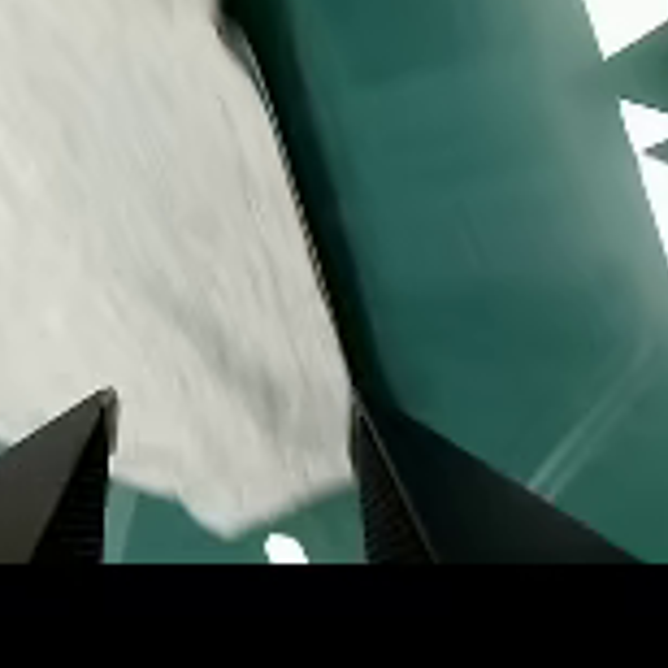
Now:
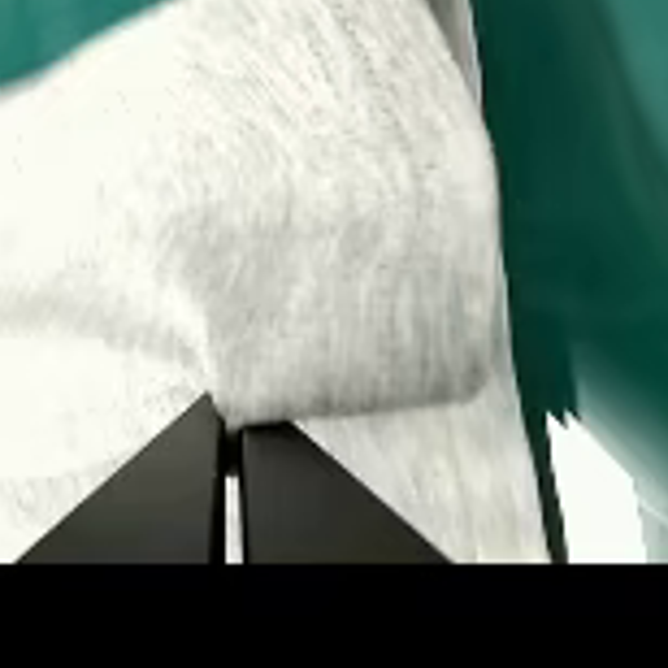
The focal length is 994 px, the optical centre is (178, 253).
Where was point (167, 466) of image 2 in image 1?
on the gripper
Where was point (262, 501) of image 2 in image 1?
on the gripper
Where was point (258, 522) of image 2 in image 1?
on the gripper
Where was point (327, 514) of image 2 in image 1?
on the gripper
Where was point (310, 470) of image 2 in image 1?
on the gripper
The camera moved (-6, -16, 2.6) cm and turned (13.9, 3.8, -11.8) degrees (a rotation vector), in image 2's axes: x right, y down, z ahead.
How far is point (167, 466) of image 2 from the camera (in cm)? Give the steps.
Match in image 1: it moves with the camera, so can't triangulate
Depth by eye ≈ 15.7 cm
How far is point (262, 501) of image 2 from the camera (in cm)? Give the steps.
Match in image 1: it moves with the camera, so can't triangulate
Depth by eye ≈ 14.6 cm
